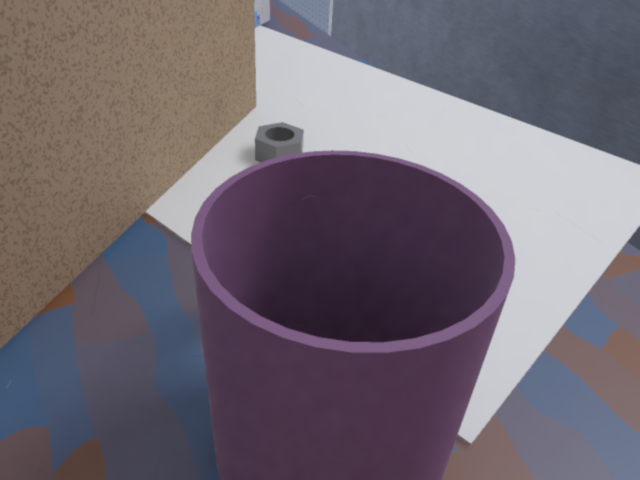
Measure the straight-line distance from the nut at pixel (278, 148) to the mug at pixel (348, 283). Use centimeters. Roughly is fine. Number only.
17
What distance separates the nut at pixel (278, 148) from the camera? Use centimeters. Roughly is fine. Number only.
38
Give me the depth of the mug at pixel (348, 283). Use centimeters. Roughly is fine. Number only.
23
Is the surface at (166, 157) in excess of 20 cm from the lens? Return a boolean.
True
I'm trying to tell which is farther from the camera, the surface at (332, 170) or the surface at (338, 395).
surface at (332, 170)
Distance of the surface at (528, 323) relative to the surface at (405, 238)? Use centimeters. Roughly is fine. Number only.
11
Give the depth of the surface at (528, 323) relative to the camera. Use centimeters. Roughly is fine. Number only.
28
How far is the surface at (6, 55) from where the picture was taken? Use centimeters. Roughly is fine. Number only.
22
